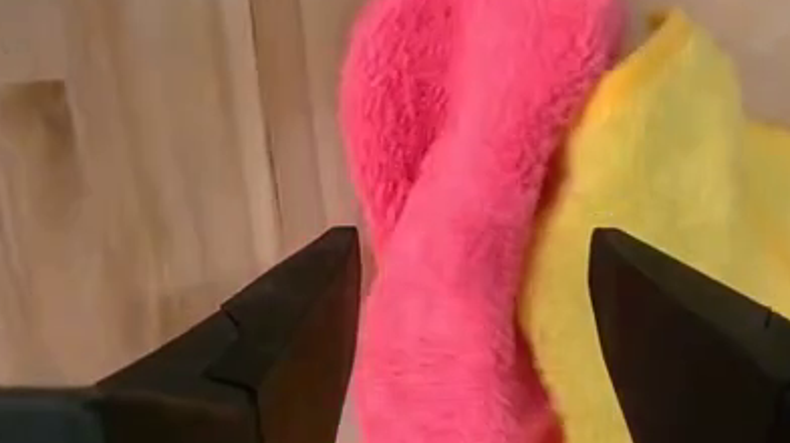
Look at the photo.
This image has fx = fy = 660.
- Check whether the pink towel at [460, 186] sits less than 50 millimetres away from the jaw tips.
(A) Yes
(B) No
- (A) Yes
